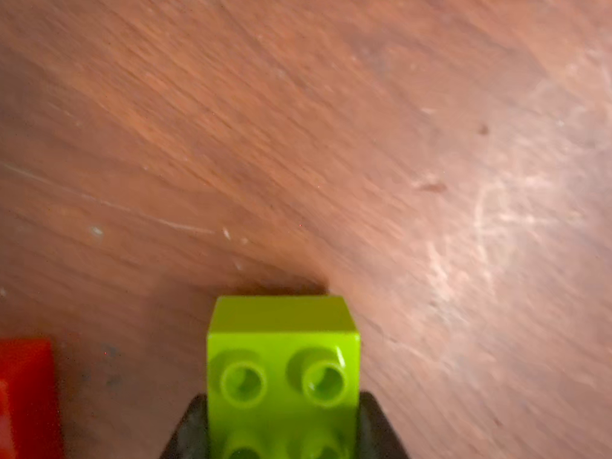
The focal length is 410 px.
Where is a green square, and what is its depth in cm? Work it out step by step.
Pixel: (280, 343)
Edges: (208, 411), (357, 411)
Size in the image = 357 - 208 = 149 px
Physical size ≈ 2.9 cm
Depth = focal length * physical size / size in the image = 410 * 2.9 / 149 = 8.0 cm
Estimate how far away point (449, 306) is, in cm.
11.1
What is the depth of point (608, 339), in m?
0.112
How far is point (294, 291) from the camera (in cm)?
11.1
